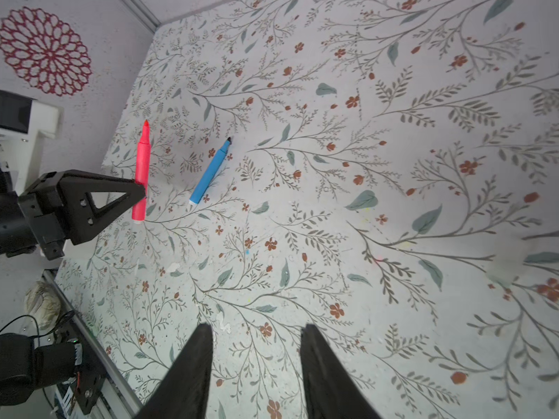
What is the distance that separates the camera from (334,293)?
10.35 inches

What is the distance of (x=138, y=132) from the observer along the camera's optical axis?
53.3cm

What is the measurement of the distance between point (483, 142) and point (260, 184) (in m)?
0.243

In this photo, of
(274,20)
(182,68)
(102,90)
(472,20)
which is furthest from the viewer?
(102,90)

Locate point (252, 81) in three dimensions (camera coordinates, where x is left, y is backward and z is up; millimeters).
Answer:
(49, -399, 209)

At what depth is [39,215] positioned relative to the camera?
0.197 metres

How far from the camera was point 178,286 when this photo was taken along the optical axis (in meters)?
0.362

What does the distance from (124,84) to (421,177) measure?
792mm

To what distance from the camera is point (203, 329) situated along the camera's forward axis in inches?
3.40

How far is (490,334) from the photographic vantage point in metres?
0.207

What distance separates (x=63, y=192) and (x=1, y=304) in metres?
0.617

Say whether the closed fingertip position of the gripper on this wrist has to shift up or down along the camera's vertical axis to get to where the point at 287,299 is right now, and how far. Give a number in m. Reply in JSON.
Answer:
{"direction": "down", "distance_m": 0.052}

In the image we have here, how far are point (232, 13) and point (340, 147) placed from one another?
40.1 cm

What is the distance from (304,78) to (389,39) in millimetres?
112

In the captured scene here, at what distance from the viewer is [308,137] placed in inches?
12.73

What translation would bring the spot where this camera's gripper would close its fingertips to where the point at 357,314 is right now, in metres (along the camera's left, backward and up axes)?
(-0.088, -0.154, -0.051)

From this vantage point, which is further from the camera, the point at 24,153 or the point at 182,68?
the point at 182,68

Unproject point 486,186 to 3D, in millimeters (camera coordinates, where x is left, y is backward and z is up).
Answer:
(-185, -230, 20)

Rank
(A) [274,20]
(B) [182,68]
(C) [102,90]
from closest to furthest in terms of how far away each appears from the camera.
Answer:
(A) [274,20] < (B) [182,68] < (C) [102,90]

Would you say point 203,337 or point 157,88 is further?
point 157,88

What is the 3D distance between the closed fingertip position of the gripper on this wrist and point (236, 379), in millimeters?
244

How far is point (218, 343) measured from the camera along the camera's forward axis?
1.010 ft

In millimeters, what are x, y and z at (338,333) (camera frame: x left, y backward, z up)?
(-60, -252, -119)

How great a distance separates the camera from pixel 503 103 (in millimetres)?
240

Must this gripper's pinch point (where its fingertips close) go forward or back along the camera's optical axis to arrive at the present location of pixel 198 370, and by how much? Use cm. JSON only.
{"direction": "back", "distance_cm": 2.2}

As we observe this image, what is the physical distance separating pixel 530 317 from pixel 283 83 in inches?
14.21
